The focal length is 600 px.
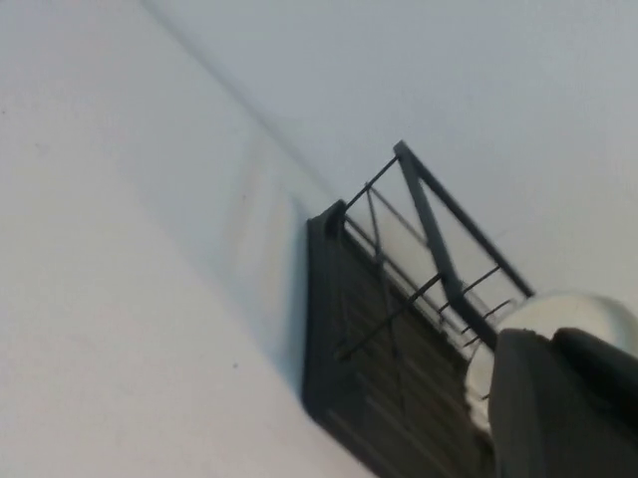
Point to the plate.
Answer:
[589, 308]

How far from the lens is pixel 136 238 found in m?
0.385

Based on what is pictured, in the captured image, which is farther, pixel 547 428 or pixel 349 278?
pixel 349 278

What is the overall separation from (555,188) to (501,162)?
0.238ft

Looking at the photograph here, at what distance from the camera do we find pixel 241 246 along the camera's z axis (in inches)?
19.51

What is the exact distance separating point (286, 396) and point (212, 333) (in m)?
0.069

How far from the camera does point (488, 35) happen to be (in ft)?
2.125

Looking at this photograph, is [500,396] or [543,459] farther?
[500,396]

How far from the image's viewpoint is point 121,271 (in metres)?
0.353

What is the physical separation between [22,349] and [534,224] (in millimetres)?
614

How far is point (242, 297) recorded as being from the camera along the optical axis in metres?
0.446

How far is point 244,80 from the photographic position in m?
0.680

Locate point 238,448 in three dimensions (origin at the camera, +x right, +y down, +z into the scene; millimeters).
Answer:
(-41, 112, 336)

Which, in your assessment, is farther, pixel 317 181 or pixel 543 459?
pixel 317 181

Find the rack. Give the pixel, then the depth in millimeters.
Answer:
(329, 329), 472 millimeters

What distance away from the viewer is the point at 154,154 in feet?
1.553

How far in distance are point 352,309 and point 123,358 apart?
243mm

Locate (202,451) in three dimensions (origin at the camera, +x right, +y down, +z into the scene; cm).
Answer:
(-5.7, 10.6, 31.3)

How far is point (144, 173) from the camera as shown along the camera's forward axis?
442mm
